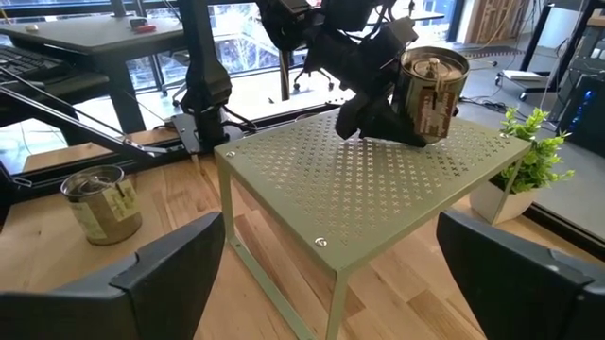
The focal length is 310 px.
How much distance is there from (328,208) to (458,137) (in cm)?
22.3

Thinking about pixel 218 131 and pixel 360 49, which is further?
pixel 218 131

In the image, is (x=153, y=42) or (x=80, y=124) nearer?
(x=80, y=124)

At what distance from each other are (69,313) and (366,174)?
299 mm

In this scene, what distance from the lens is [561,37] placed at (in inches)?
141.77

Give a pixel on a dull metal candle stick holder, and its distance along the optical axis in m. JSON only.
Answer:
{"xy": [432, 89], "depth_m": 0.328}

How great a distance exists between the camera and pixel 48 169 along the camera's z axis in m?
0.58

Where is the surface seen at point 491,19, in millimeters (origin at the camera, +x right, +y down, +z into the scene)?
(2792, -2309, 4652)

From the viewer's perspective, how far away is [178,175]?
593 mm

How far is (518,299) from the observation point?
7.2 cm

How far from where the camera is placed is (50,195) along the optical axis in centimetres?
53.8

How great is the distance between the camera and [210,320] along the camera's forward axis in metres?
0.35

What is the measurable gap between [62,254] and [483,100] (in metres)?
3.65

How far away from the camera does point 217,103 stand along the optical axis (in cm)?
61.7

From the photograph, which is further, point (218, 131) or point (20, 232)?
point (218, 131)

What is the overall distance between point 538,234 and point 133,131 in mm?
1136

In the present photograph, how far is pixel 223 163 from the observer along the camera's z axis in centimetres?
36.2

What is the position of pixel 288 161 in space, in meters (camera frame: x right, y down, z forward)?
(-0.022, -0.009, 0.348)
